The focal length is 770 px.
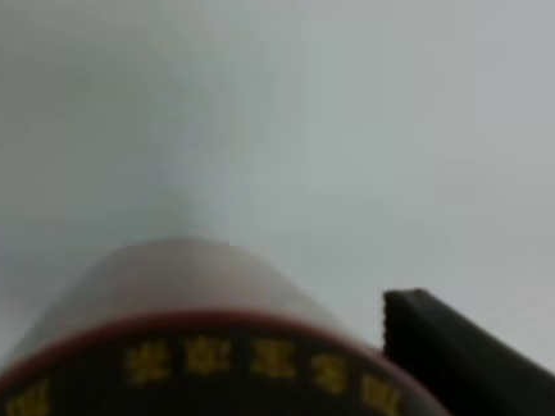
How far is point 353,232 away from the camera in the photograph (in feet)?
0.730

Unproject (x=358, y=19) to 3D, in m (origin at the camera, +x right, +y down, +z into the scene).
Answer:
(0.023, -0.054, 0.224)

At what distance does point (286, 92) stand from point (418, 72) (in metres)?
0.038

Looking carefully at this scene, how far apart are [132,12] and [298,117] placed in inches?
2.28

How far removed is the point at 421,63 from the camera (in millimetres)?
224

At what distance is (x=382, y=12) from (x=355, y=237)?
2.57 inches

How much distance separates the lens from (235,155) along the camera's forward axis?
0.223m

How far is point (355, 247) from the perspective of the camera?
222mm

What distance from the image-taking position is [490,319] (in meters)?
0.222

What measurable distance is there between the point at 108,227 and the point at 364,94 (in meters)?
0.084

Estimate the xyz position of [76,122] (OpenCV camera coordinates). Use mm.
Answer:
(-59, -25, 224)

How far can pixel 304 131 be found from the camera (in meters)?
0.223

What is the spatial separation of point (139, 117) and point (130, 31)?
0.026 metres

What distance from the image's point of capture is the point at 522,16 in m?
0.224

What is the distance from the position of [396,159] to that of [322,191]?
0.90 inches

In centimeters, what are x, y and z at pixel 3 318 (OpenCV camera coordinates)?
(-8.0, 3.2, 22.2)

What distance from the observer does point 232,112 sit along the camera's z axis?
0.733 feet

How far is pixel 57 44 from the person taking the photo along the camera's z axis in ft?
0.735
